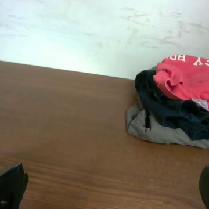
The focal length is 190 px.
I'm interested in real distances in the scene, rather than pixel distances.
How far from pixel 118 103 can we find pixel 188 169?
0.743 feet

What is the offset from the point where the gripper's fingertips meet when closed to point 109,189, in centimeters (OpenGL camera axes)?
(0.3, -8.9, -18.0)

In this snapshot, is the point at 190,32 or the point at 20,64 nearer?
the point at 190,32

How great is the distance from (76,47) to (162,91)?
33.3cm

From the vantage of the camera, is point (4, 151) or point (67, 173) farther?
point (4, 151)

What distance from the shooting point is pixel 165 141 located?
13.75 inches

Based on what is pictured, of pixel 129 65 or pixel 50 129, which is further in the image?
pixel 129 65

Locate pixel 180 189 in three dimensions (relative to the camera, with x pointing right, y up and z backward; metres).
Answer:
(0.116, -0.130, -0.282)

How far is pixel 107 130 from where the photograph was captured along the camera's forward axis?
38.5 cm

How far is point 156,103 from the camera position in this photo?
1.227ft

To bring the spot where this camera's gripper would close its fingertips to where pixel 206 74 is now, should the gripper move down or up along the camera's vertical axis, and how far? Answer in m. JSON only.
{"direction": "up", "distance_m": 0.101}

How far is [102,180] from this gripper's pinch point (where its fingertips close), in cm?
20.7

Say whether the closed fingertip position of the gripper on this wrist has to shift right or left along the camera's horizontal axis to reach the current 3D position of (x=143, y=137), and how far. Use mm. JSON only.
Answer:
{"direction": "right", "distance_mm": 71}

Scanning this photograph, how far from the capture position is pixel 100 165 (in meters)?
0.309

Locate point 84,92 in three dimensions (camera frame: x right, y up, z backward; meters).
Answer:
(-0.052, 0.034, -0.515)

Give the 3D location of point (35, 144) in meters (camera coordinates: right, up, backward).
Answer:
(-0.122, -0.071, -0.337)

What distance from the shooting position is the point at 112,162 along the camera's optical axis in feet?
1.036

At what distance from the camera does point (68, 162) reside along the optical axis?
310mm

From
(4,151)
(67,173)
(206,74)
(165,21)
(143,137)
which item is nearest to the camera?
(67,173)

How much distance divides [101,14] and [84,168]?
423 mm

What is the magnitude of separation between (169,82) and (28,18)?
1.490 feet

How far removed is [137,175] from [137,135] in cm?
8.8

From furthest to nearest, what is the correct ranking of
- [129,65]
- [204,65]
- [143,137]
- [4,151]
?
[129,65] > [204,65] > [143,137] > [4,151]

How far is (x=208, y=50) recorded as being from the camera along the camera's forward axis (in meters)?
0.541

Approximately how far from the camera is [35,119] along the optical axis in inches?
15.59

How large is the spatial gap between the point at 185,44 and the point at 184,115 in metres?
0.295

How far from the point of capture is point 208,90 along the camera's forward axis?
377 mm
